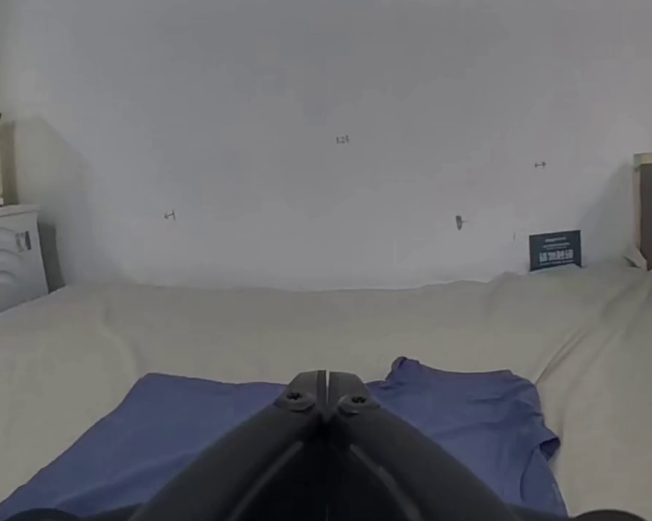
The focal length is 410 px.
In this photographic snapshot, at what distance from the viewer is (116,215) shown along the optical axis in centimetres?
145.5

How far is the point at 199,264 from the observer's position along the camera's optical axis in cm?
141.6

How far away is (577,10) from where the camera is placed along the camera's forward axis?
0.99 m

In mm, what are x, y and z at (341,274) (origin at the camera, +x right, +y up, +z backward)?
(49, -45, -1320)

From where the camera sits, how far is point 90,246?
1.51 metres

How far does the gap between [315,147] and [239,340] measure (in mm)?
669

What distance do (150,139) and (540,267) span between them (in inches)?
55.44

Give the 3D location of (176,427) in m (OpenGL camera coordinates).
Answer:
(-0.215, -0.251, -0.555)

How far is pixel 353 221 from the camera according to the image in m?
1.28

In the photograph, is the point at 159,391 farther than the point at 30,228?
No

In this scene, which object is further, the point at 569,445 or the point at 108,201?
the point at 108,201

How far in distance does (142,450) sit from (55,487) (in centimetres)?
13.4

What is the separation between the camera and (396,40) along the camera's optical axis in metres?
1.13

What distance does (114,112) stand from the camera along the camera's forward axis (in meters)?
1.37

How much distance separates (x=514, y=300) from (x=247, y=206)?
2.850ft

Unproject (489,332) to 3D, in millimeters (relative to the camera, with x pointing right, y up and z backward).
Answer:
(327, -153, -787)

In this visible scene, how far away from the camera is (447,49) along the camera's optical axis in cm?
111.0

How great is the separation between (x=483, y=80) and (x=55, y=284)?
6.215 feet

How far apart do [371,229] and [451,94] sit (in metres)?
0.49

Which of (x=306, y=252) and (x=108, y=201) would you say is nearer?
(x=306, y=252)

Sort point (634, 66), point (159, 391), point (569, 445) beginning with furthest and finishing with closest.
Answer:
point (634, 66) → point (159, 391) → point (569, 445)

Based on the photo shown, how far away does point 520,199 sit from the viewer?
3.824 feet

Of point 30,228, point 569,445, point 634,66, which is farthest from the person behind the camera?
point 30,228
